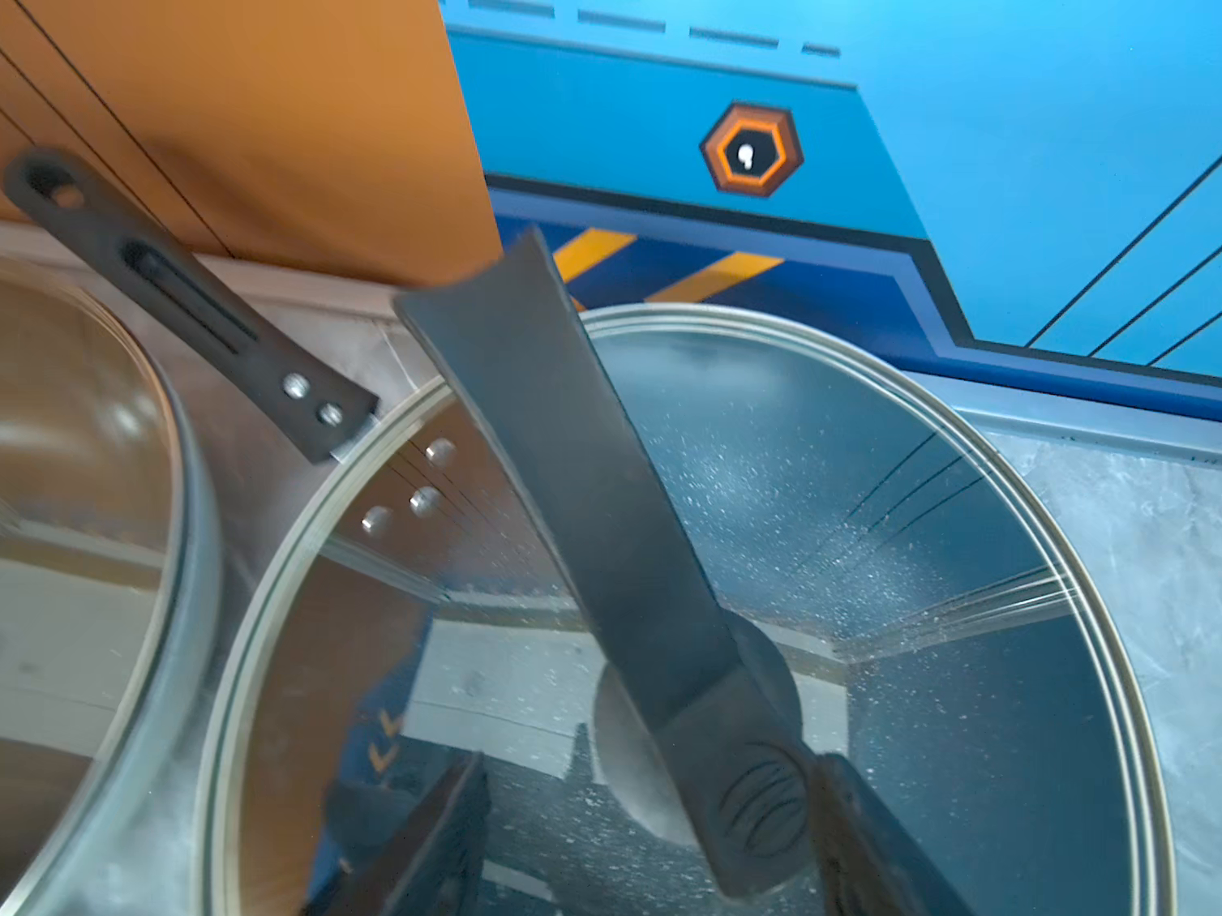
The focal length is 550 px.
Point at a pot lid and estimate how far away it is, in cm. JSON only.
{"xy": [31, 420], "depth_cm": 25.1}
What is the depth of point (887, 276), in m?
0.30
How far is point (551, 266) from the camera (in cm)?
14.0
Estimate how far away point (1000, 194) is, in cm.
25.2
